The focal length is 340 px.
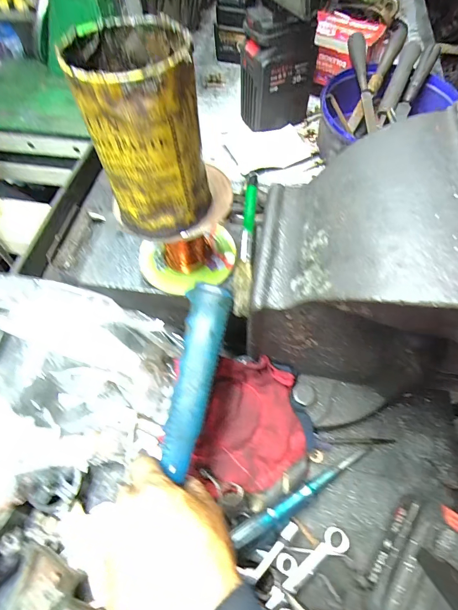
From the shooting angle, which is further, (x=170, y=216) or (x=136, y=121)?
(x=170, y=216)

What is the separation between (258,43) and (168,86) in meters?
0.44

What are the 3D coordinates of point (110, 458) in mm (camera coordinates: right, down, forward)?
(-130, 169, 373)

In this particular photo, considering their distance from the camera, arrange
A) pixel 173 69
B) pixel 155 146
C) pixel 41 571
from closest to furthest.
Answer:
pixel 173 69 → pixel 155 146 → pixel 41 571

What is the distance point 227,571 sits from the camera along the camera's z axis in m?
0.22

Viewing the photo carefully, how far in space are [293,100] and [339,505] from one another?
2.036 feet

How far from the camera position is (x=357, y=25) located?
2.125 ft

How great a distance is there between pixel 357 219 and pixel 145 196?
15.6cm

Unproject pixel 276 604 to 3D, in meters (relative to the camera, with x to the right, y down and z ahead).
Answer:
(0.045, 0.283, 0.321)

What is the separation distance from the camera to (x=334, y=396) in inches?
15.41

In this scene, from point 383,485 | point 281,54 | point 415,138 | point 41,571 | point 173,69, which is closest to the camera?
point 173,69

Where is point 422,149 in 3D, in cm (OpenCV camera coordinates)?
(14.7, -11.9, 25.9)

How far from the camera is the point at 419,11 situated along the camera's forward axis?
88.4 centimetres

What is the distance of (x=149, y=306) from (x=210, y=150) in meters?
0.37

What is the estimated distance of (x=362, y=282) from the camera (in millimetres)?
227

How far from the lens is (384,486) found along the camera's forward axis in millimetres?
373

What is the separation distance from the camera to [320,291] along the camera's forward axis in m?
0.25

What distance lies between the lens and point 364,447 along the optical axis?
1.274 ft

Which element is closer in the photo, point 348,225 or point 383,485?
point 348,225

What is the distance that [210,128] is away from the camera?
24.48 inches

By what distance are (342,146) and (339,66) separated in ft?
0.70

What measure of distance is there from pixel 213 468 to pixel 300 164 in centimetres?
49.6

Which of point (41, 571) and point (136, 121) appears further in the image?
point (41, 571)
